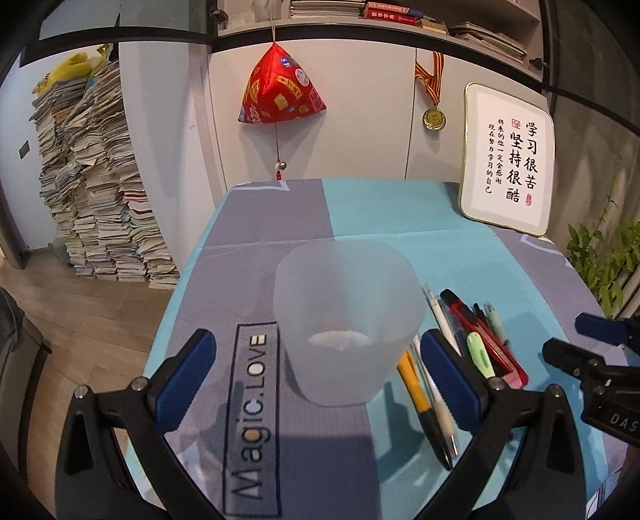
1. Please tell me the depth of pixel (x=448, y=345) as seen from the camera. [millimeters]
91 millimeters.
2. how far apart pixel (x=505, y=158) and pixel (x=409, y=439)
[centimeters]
41.0 centimeters.
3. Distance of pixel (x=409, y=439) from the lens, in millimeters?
128 millimeters.
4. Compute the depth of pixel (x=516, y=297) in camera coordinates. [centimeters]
21.7 centimeters.
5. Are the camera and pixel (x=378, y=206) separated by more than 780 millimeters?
No.
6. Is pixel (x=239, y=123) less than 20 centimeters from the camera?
No.
